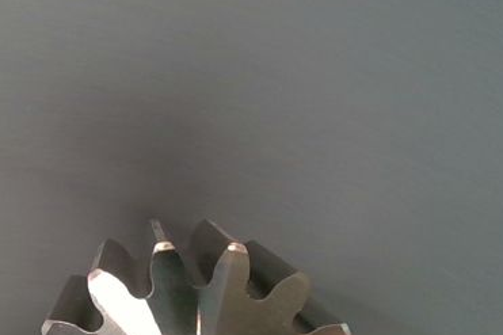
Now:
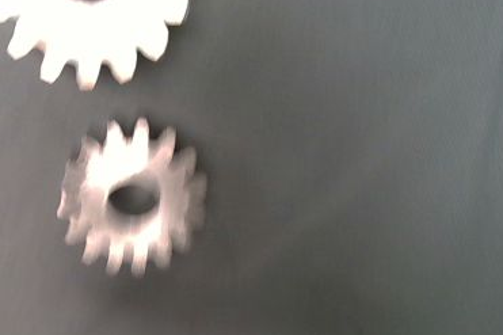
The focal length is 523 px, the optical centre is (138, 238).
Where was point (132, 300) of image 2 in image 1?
out of view
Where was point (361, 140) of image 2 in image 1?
out of view
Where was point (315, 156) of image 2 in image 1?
out of view
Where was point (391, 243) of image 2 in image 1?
out of view
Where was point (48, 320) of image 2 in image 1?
out of view
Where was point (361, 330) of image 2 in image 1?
out of view
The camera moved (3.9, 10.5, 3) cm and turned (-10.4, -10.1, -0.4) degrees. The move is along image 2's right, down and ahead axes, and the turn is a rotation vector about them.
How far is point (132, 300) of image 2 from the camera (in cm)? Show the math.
In image 1: out of view, so can't triangulate
Depth ≈ 19.3 cm
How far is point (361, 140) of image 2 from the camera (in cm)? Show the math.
In image 1: out of view, so can't triangulate
Depth ≈ 17.1 cm
